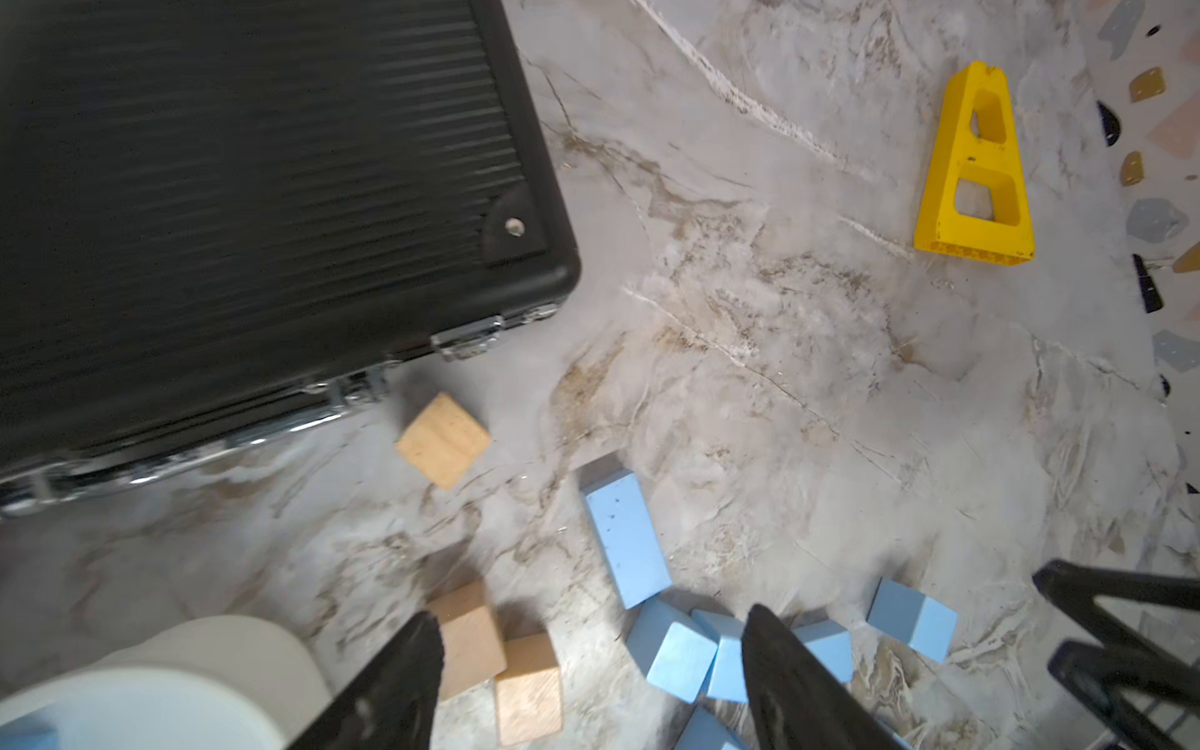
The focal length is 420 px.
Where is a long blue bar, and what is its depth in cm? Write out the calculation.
Pixel: (627, 539)
Edges: (606, 477), (649, 597)
Apparent span = √((649 - 606)² + (597 - 477)²) = 127 px
Physical span ≈ 6.3 cm
Distance = focal length · physical span / apparent span = 420 · 6.3 / 127 = 20.8 cm
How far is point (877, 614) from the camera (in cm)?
27.1
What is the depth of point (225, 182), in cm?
13.5
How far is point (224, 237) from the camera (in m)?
0.135
